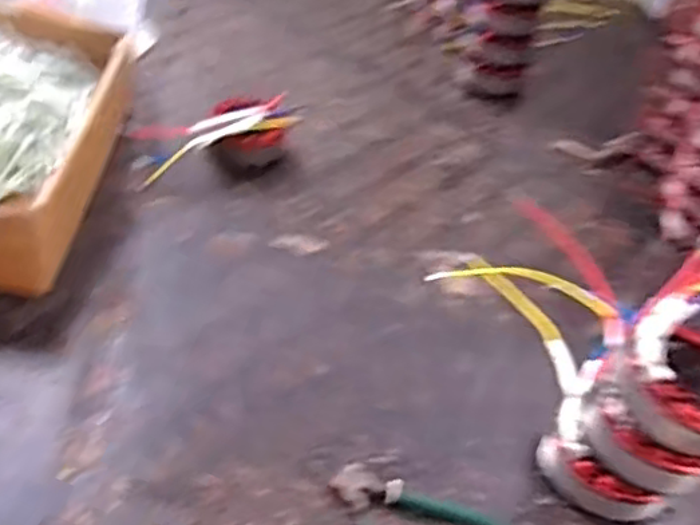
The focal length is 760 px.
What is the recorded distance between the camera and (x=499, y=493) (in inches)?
22.16

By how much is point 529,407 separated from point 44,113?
52.0 centimetres

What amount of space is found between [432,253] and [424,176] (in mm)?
126

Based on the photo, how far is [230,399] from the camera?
1.894 ft

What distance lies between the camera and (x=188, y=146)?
0.75 metres

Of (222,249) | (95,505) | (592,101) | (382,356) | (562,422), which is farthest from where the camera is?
(592,101)

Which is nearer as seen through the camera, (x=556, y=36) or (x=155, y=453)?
(x=155, y=453)

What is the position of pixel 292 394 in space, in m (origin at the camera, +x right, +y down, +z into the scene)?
(-0.045, 0.101, 0.590)

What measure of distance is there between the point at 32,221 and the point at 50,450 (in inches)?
6.85

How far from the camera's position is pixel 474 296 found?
0.69 m

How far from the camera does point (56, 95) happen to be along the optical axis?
76.1 centimetres

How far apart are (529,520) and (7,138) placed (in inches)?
22.11

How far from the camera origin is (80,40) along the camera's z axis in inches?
30.74

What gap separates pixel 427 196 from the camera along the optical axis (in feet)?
2.63

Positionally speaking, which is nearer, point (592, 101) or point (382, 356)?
point (382, 356)

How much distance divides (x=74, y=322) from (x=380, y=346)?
25.3 centimetres

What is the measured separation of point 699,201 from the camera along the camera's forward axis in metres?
0.76

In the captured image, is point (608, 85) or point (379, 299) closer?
point (379, 299)

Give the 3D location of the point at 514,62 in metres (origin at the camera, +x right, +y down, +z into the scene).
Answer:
(0.201, -0.248, 0.953)

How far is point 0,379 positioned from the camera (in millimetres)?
553

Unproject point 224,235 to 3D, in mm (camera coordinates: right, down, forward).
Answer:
(-120, -26, 718)

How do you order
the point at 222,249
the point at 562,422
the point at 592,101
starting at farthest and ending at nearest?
1. the point at 592,101
2. the point at 222,249
3. the point at 562,422

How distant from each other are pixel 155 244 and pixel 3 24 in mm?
299
